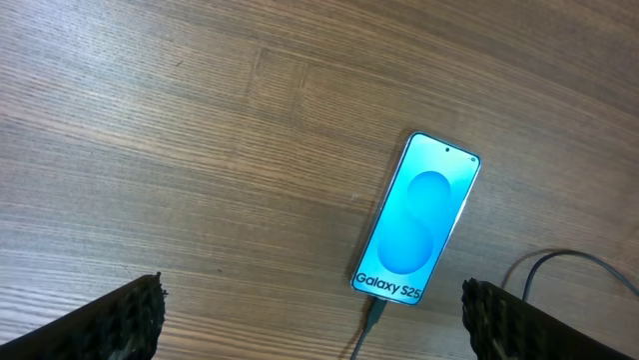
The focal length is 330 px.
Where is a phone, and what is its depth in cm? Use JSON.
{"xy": [437, 168], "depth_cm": 27.3}
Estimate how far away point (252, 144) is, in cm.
25.2
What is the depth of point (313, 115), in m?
0.256
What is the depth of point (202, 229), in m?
0.258
